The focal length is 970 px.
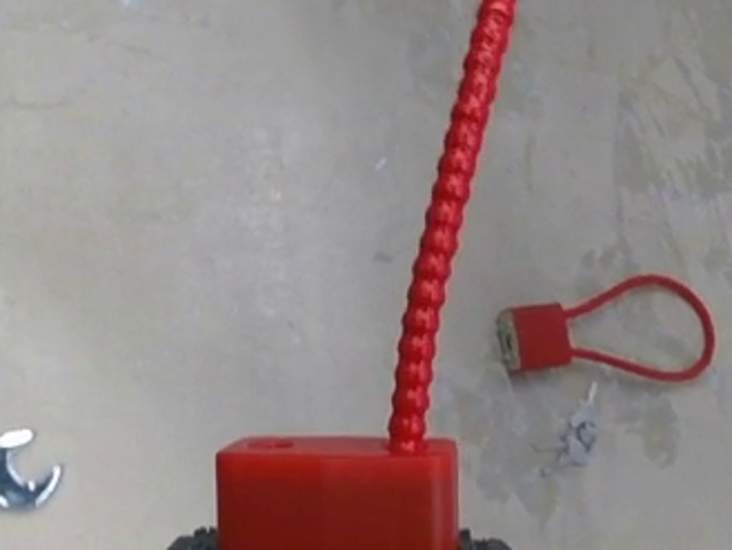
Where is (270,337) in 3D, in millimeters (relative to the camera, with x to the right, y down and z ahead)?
(-47, 31, 477)

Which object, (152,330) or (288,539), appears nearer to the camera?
(288,539)

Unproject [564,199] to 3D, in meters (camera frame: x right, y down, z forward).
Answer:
(0.113, -0.043, 0.559)

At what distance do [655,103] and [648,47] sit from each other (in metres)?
0.04

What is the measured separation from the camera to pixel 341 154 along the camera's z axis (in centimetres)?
52.1

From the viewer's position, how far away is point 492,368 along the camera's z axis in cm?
51.1

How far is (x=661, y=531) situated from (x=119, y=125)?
35.5 cm

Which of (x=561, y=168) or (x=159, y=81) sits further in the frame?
(x=561, y=168)

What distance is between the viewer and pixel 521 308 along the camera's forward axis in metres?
0.51

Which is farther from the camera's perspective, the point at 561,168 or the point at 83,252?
the point at 561,168

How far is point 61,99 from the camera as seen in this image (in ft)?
1.57

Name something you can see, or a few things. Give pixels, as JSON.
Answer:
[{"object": "red ribbed cable", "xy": [466, 159]}]

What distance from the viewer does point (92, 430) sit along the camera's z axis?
43.5 cm

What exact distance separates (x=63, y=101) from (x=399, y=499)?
401 mm

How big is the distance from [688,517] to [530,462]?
10.0 centimetres

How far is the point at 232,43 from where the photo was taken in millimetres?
520

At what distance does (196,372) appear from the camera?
1.505ft

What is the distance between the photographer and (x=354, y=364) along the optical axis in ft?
1.60
